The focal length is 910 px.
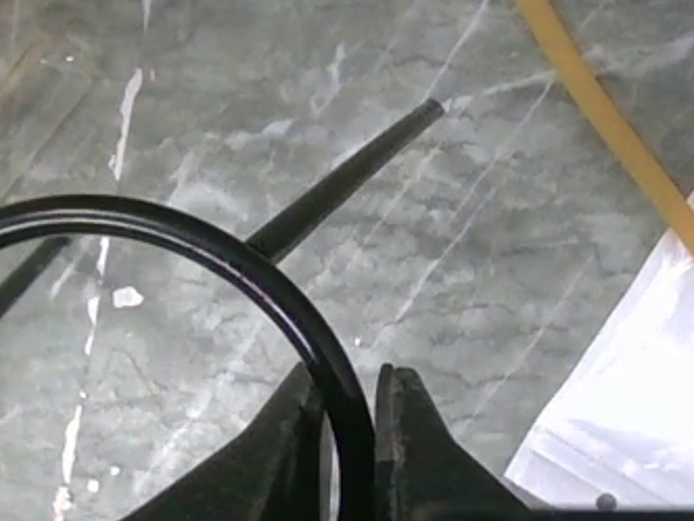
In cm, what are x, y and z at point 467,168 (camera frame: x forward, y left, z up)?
(24.2, -3.2, 2.5)

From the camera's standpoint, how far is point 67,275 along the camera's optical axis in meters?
0.26

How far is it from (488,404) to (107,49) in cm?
14.3

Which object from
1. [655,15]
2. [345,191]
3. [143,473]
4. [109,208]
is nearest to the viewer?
[109,208]

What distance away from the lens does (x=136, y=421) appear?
0.27m

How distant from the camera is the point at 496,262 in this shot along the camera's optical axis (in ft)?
0.81

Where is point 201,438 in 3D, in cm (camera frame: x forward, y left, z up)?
(26.8, 4.2, -5.2)

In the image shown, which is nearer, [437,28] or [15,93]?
[437,28]

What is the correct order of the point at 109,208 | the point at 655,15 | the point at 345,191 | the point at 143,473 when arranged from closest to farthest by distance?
1. the point at 109,208
2. the point at 655,15
3. the point at 345,191
4. the point at 143,473

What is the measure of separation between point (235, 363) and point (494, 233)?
0.271 feet

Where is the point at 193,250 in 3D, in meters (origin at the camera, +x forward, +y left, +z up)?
(0.129, 0.021, 0.001)

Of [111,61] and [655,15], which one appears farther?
[111,61]

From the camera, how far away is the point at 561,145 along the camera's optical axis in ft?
0.78

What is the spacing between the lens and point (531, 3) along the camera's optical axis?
9.09 inches

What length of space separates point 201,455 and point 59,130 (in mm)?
101

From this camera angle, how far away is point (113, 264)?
0.859ft

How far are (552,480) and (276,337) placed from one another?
0.09 metres

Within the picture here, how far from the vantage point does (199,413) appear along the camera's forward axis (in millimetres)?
267

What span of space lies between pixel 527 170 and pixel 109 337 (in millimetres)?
128

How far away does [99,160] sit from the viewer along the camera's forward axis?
0.26 meters

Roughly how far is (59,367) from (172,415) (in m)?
0.04

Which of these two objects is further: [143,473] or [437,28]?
[143,473]

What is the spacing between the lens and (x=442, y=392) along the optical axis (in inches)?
10.02
